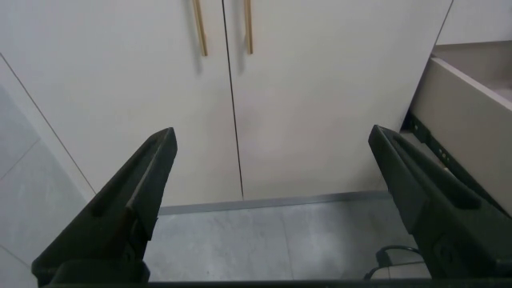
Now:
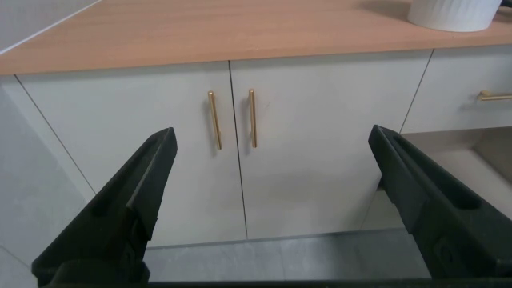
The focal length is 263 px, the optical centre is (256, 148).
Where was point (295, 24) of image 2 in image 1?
out of view
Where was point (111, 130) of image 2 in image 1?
[62, 25]
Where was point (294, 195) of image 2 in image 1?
[299, 138]
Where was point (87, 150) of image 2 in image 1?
[34, 58]
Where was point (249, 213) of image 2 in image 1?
[245, 163]
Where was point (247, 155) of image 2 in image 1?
[241, 74]
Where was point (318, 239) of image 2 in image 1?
[325, 205]
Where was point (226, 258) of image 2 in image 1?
[218, 226]
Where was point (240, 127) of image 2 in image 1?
[231, 27]
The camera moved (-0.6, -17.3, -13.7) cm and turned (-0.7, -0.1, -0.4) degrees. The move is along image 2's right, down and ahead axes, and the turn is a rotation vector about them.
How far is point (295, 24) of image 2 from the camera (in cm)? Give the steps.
In image 1: out of view, so can't triangulate
Depth ≈ 58.7 cm
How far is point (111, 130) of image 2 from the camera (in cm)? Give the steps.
In image 1: (62, 25)
Lens distortion: small
Corrected for the turn = (62, 25) rotated by (0.7, 0.1, 0.4) degrees = (62, 20)
Shift in y = 20 - 130 = -110 px
Pixels from centre = 20 - 148 = -128 px
Depth = (focal length * move down - pixels from centre * move ahead) / shift = (263 * (-17.3) - (-128) * (-13.7)) / (-110) = (-4549.9 - 1753.6) / (-110) = -6303.5 / (-110) = 57.3 cm
